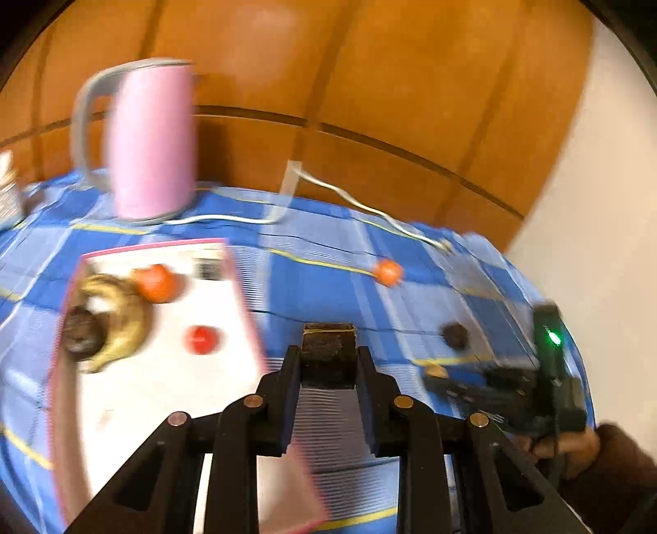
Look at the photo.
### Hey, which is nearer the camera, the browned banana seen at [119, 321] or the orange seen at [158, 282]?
The browned banana is closest.

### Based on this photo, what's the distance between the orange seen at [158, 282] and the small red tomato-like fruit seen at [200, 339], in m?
Close to 0.075 metres.

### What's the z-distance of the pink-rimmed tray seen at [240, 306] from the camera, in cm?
22.1 centimetres, roughly.

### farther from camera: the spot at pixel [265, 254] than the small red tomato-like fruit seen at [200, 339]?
yes

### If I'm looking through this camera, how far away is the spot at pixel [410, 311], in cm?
The camera is 34.5 centimetres from the spot at pixel [410, 311].

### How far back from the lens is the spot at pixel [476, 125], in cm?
That's 42.6 centimetres.

